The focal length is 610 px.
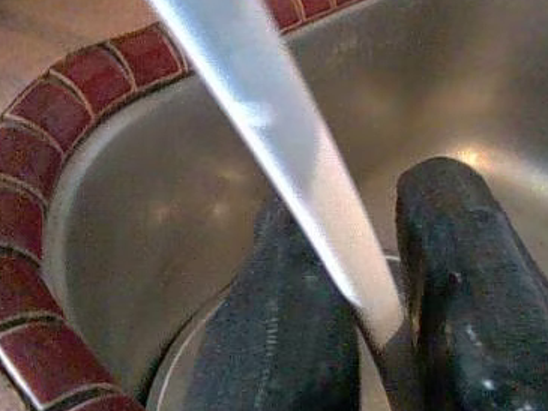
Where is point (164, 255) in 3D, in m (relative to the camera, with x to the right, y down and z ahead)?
(-0.040, 0.018, 0.232)

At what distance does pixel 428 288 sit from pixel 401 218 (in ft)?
0.055

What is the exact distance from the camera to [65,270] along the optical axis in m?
0.145

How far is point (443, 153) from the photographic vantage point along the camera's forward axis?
13.80 inches

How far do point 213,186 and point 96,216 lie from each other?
0.067 m

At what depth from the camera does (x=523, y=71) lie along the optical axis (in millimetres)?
329

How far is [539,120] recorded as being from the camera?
0.341m

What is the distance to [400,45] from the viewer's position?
29.3cm

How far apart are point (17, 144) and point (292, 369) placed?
11.9 cm

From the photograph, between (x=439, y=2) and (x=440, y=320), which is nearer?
(x=440, y=320)

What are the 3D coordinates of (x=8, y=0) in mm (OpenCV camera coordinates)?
(-89, -69, 203)

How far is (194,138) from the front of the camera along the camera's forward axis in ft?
0.712

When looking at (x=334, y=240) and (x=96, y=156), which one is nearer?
(x=334, y=240)

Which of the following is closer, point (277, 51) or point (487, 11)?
point (277, 51)

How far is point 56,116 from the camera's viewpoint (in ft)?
0.550

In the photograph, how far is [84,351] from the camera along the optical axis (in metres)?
0.121

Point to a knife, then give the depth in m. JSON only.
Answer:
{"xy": [251, 92], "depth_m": 0.053}

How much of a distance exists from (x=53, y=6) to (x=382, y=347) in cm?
17.9
